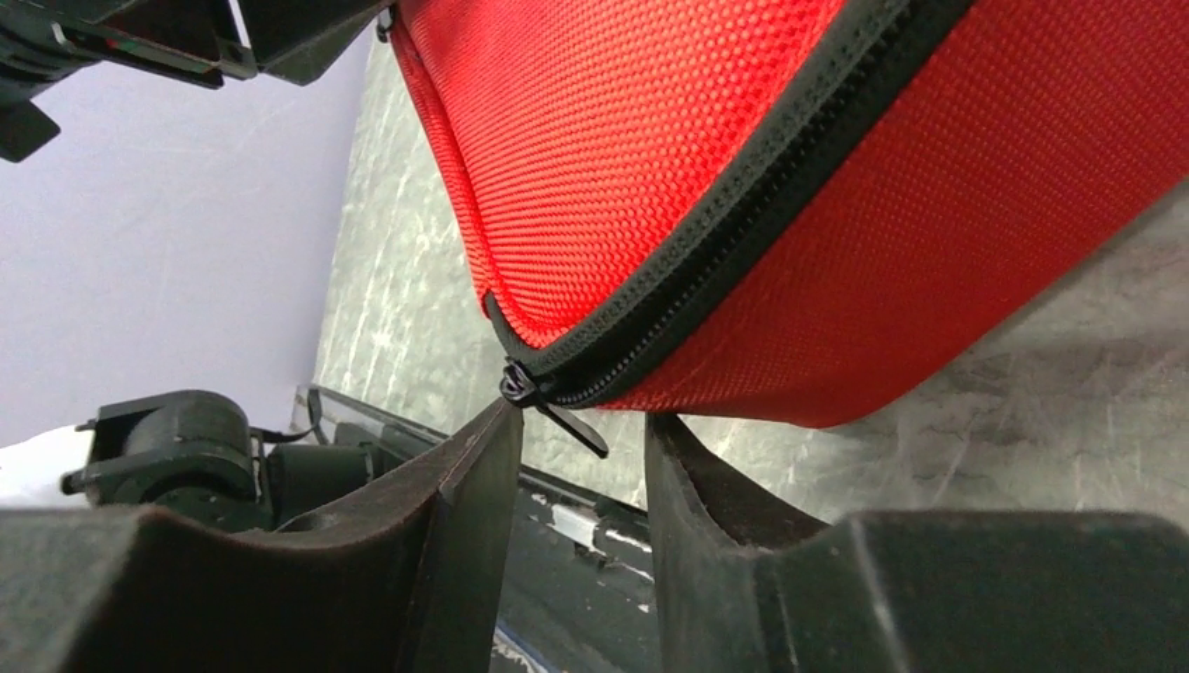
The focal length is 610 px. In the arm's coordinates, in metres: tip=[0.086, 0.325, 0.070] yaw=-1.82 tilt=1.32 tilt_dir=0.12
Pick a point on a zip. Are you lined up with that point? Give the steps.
Zip: at (562, 384)
Where the gripper would land, going straight down: (747, 425)
Error right in the picture ~ 0.038 m (measured parallel to the ground, though from here the point appears left of the landing spot)
Error up in the picture ~ -0.002 m
Picture right, in the arm's axes = (cos(yaw), sin(yaw)) = (cos(-1.82), sin(-1.82)) = (-0.247, -0.969)
Picture up, in the arm's axes = (-sin(yaw), cos(yaw)) = (0.969, -0.247)
Move = error right * picture right + error up * picture up = 0.038 * (-0.247, -0.969) + (-0.002) * (0.969, -0.247) = (-0.011, -0.036) m
Target = tip + move = (0.086, 0.325) + (-0.011, -0.036) = (0.075, 0.289) m
Length of the move = sqrt((-0.011)**2 + (-0.036)**2) = 0.038 m
Lined up (within 0.02 m)? 0.038 >= 0.02, so no
